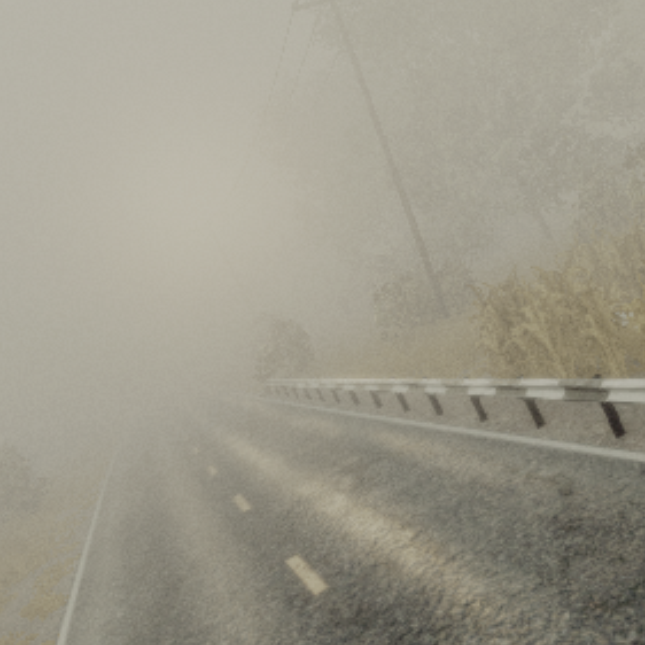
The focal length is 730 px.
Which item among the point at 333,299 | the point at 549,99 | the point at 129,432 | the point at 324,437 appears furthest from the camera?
the point at 333,299

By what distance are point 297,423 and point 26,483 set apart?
1814 centimetres

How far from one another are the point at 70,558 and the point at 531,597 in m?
16.1

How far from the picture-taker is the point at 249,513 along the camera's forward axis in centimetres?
1386

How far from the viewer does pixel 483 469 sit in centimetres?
981

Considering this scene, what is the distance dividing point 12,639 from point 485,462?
10435 millimetres

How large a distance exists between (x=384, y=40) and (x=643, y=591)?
3046 cm

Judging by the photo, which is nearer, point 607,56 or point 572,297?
point 572,297

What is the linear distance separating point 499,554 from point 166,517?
1199 centimetres

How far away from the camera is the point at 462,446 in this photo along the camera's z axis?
11401 millimetres

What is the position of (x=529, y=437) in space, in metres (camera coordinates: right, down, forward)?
(3.05, 1.70, 10.32)

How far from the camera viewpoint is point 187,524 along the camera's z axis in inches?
617

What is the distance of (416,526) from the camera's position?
889 cm

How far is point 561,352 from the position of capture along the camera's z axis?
11887 millimetres

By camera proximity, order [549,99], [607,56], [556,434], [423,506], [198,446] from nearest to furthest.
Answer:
[423,506] → [556,434] → [198,446] → [607,56] → [549,99]

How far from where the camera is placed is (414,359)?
20.9 meters

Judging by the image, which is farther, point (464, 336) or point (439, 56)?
point (439, 56)

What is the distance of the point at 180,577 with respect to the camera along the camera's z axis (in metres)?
12.2

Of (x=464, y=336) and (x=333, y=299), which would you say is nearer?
(x=464, y=336)

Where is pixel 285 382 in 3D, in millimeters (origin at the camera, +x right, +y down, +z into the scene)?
(-1185, 2317, 27462)

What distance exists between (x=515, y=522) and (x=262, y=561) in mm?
4456

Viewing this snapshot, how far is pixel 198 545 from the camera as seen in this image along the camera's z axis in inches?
533

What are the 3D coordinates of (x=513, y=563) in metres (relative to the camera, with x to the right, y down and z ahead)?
(1.84, 2.34, 6.70)
